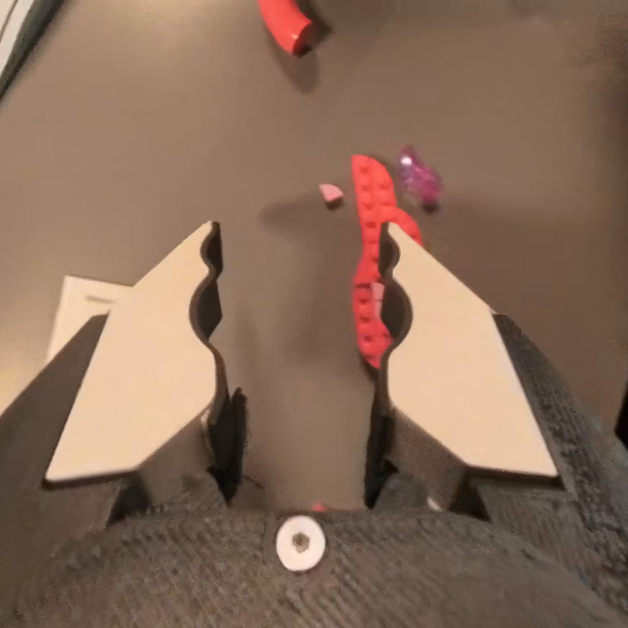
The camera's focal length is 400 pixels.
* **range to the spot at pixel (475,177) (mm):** 183
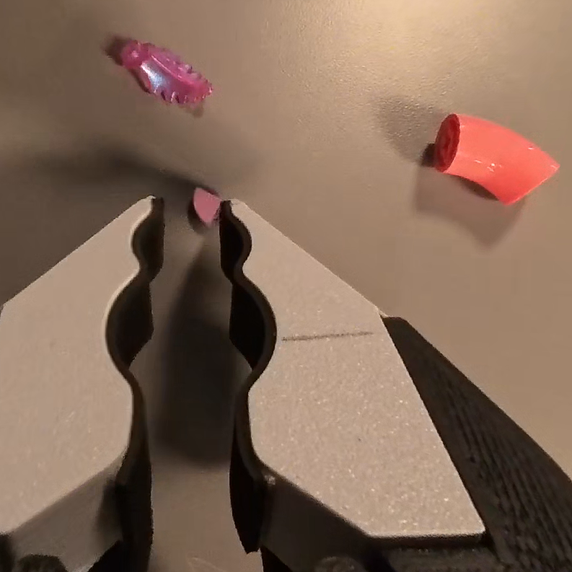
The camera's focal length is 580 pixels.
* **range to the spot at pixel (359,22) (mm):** 171
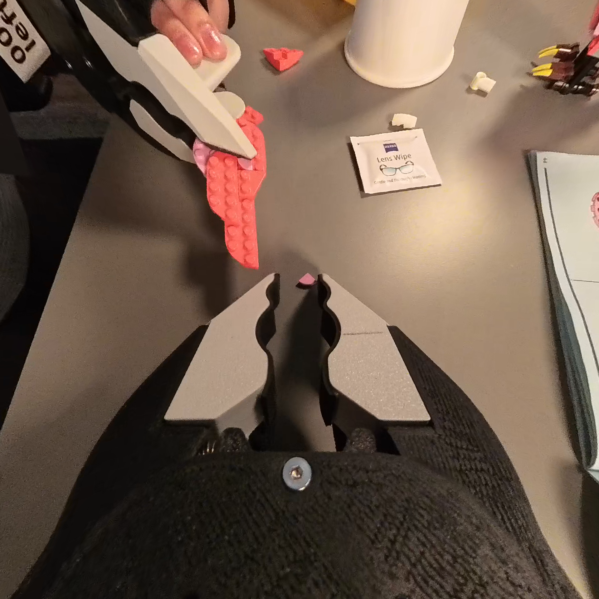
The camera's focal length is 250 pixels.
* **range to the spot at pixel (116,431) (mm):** 62
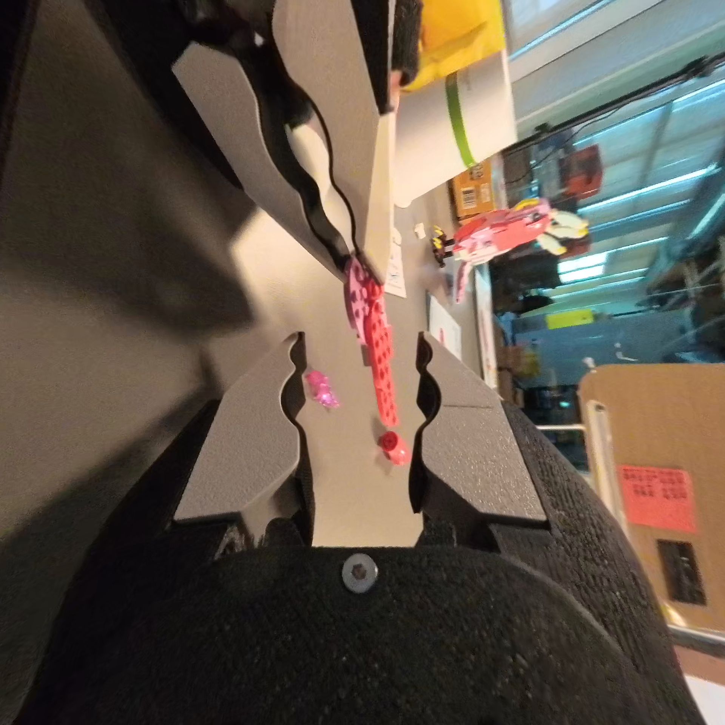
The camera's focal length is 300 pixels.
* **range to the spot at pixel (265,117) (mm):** 110
